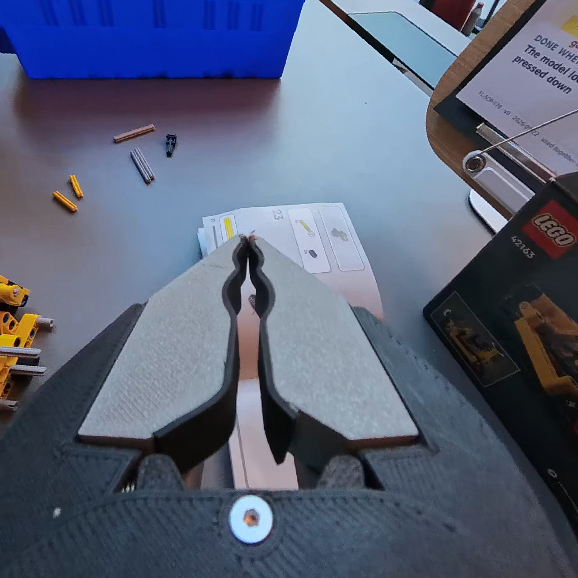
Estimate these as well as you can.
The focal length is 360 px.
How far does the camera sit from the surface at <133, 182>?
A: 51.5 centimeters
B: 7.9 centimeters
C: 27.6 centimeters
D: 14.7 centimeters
C
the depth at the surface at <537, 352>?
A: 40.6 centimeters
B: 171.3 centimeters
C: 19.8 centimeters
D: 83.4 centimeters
C
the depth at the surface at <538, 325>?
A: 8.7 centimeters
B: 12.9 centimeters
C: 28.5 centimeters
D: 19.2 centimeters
D
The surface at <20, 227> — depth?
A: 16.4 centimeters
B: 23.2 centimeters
B
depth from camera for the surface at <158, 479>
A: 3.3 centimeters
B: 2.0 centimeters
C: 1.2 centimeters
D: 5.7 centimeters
D
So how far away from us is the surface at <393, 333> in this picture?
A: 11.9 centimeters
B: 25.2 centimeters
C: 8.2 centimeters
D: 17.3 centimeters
B
